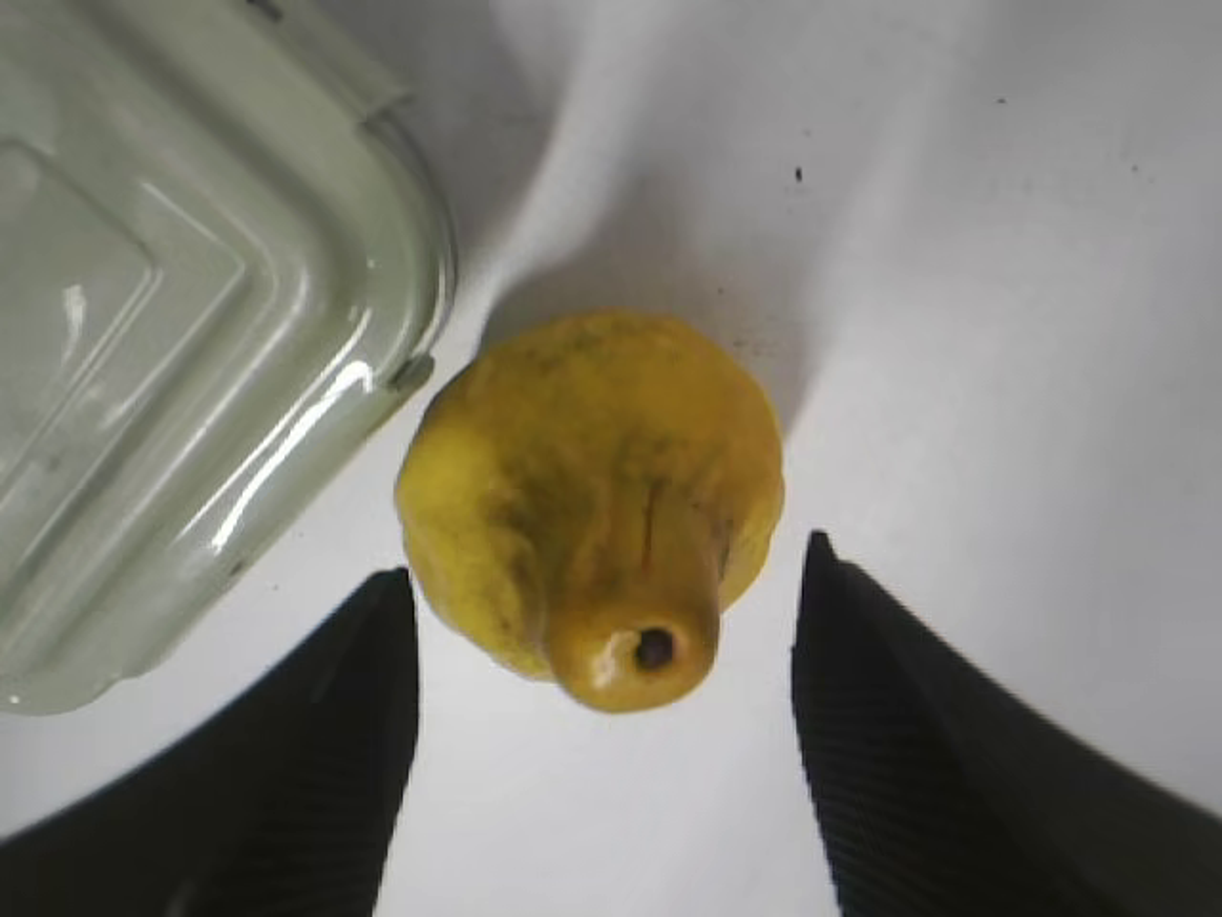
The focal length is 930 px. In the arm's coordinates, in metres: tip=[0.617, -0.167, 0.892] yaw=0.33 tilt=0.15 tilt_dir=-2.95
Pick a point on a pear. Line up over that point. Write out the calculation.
Pear: at (571, 499)
Spot straight below the gripper: (610, 600)
Gap right in the image ≈ -0.009 m
Gap up in the image ≈ 0.004 m
Image right, in the arm's axes = (cos(yaw), sin(yaw)) = (cos(0.33), sin(0.33)) = (0.946, 0.324)
Image up, in the arm's axes = (-sin(yaw), cos(yaw)) = (-0.324, 0.946)
Move = gap right * image right + gap up * image up = -0.009 * (0.946, 0.324) + 0.004 * (-0.324, 0.946) = (-0.010, 0.001) m
New position = tip + move = (0.617, -0.167) + (-0.010, 0.001) = (0.607, -0.166) m
Distance to move = sqrt((-0.010)^2 + 0.001^2) = 0.010 m
Already lined up (within 0.02 m)? 0.010 < 0.02, so yes
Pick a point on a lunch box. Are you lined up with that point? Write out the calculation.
Lunch box: at (170, 325)
Spot straight below the gripper: (610, 600)
Gap right in the image ≈ -0.071 m
Gap up in the image ≈ 0.027 m
Image right, in the arm's axes = (cos(yaw), sin(yaw)) = (cos(0.33), sin(0.33)) = (0.946, 0.324)
Image up, in the arm's axes = (-sin(yaw), cos(yaw)) = (-0.324, 0.946)
Move = gap right * image right + gap up * image up = -0.071 * (0.946, 0.324) + 0.027 * (-0.324, 0.946) = (-0.076, 0.003) m
New position = tip + move = (0.617, -0.167) + (-0.076, 0.003) = (0.541, -0.164) m
Distance to move = sqrt((-0.076)^2 + 0.003^2) = 0.076 m
Lined up (within 0.02 m)? 0.076 >= 0.02, so no
